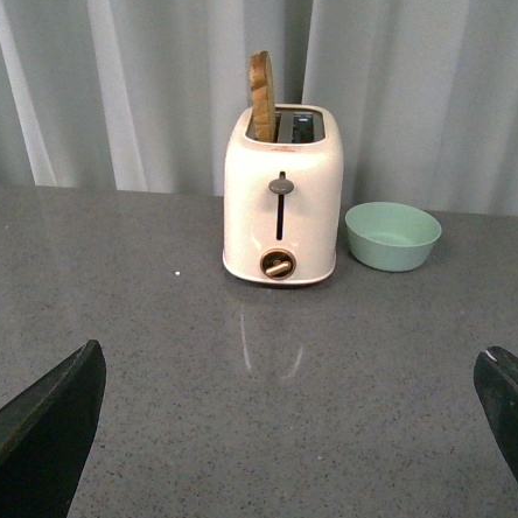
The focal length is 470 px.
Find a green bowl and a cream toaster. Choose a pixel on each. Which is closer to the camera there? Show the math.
Green bowl: pixel (391, 249), depth ≈ 55.2 cm
Cream toaster: pixel (282, 184), depth ≈ 45.0 cm
Compare the depths: 45.0 < 55.2
Closer: cream toaster
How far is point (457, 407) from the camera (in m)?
0.396
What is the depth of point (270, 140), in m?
0.523
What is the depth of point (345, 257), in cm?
61.2
